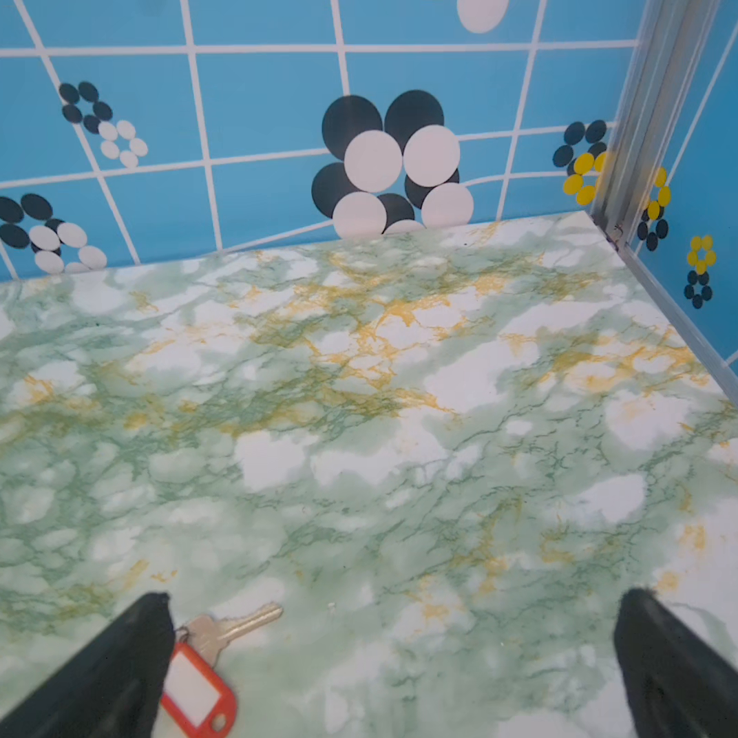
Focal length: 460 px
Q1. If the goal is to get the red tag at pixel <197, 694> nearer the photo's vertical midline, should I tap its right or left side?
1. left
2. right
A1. 1

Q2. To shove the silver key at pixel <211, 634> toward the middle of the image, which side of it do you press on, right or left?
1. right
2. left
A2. 2

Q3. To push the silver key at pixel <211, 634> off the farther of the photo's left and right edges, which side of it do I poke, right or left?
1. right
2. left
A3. 2

